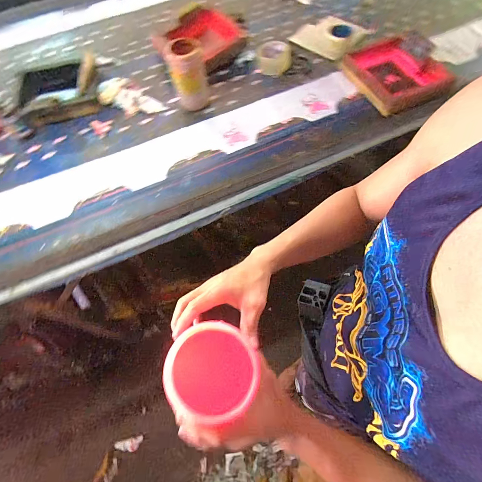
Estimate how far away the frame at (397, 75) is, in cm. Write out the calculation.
Opposite edges: (346, 75), (428, 40)
Physical span ≈ 28.3 cm
Span in the image = √((428 − 346)² + (75 − 40)²) = 89 px
Focal length ≈ 280 px
Distance from the camera = focal length × physical span / span in the image = 280 × 28.3 / 89 = 89.0 cm
